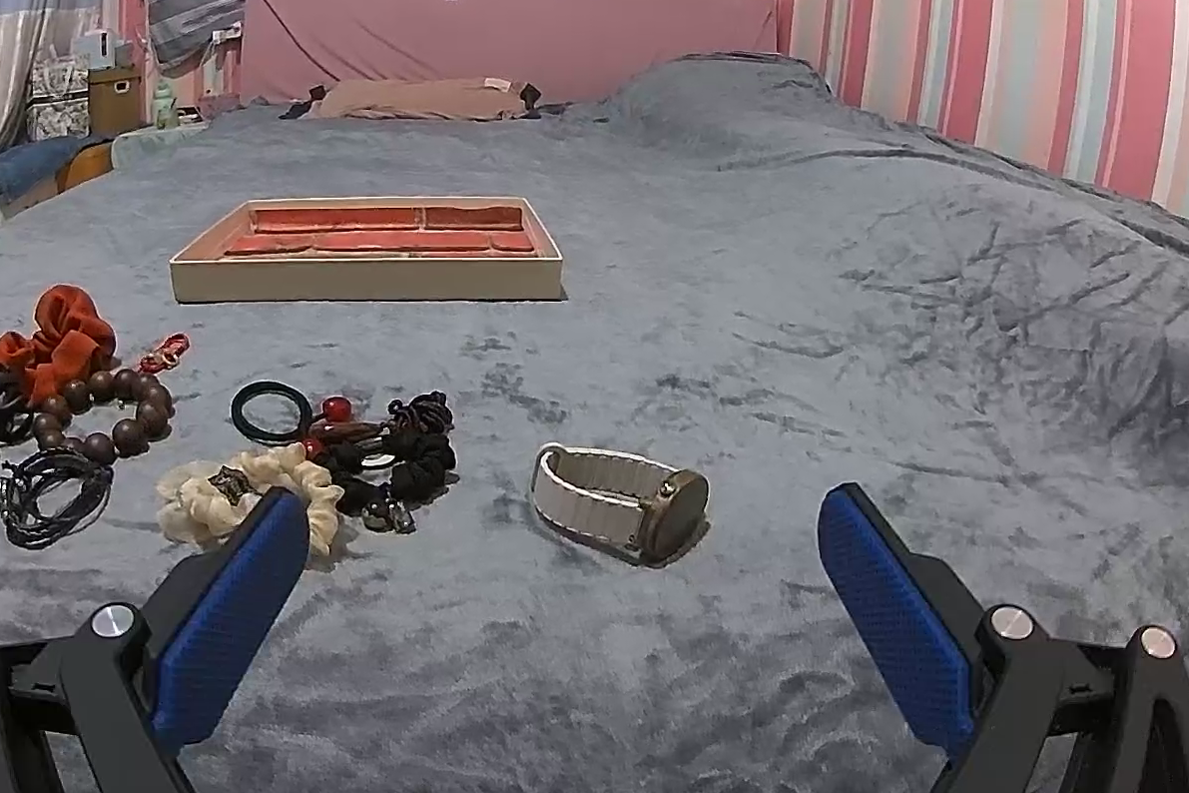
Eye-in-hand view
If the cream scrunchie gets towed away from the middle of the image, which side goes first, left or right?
left
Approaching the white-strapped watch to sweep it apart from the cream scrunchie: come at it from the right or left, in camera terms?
left
